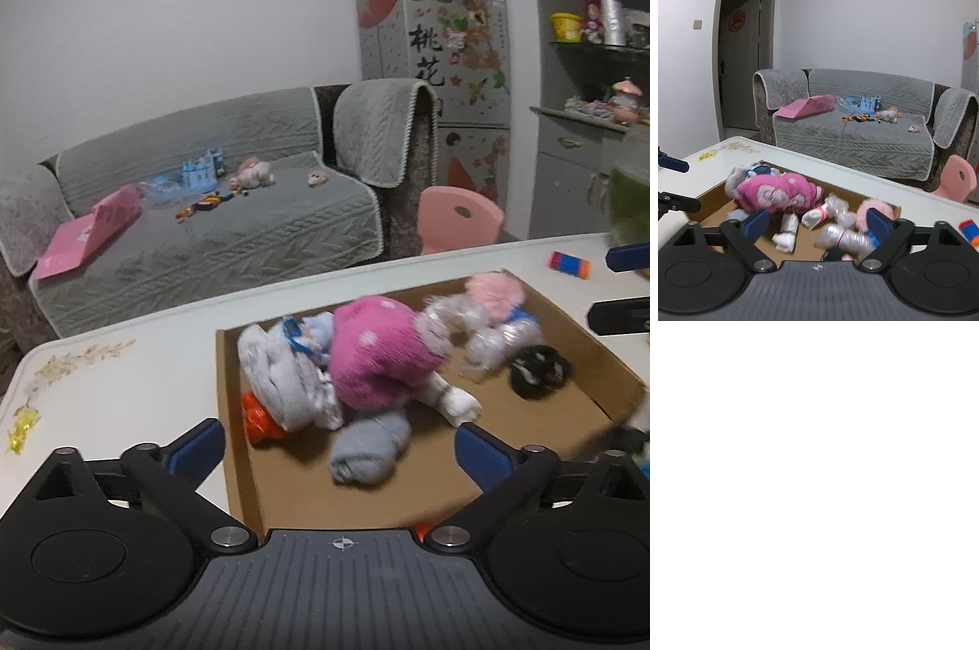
| the white table at column 134, row 361 camera depth | 40.3 centimetres |
| the grey roll at column 369, row 447 z distance from camera | 23.6 centimetres |
| estimated depth of the pink chair at column 459, row 221 | 85.7 centimetres |
| the decorated fridge at column 444, row 65 or the shallow cardboard box at column 229, row 400 nearer camera | the shallow cardboard box |
| the decorated fridge at column 444, row 65 / the grey roll at column 369, row 447 distance | 140.1 centimetres |
| closer to camera (the point at column 79, row 88 vs the point at column 420, row 94) | the point at column 420, row 94 |
| the point at column 242, row 78 vs the point at column 258, row 417 depth delta | 107.0 centimetres |
